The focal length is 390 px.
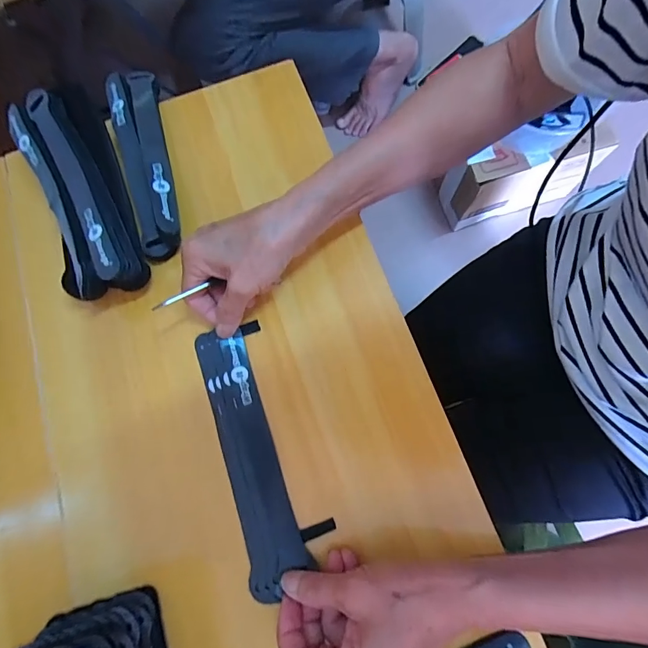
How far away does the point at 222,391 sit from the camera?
12.20 inches

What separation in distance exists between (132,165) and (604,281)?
42.3cm

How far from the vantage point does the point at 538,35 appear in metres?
0.26

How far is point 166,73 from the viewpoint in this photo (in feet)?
3.28

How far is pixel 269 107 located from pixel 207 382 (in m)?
0.27

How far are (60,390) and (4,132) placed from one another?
941 millimetres

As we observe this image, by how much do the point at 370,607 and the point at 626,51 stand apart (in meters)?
0.36

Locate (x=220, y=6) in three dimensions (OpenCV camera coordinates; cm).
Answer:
(-16.7, -51.2, 63.5)

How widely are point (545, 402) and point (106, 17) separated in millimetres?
1140

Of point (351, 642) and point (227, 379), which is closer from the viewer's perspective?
point (351, 642)

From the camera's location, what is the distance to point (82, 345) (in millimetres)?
333

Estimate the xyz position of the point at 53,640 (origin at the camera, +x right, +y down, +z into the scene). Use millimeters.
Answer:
(-168, 196, 244)

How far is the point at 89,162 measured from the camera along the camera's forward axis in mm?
338

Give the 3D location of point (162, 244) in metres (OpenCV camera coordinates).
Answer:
(-0.136, -0.067, 0.332)

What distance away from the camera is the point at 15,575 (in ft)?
0.97

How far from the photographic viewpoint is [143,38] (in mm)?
924

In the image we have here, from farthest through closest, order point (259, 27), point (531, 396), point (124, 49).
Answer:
point (124, 49), point (259, 27), point (531, 396)

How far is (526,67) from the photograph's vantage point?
27.8cm

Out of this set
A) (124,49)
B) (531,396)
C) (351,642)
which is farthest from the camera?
(124,49)

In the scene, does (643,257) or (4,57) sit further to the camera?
(4,57)

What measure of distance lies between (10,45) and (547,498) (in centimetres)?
127.1

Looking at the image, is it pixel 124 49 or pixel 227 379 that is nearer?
pixel 227 379

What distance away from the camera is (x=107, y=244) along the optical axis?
0.30 metres
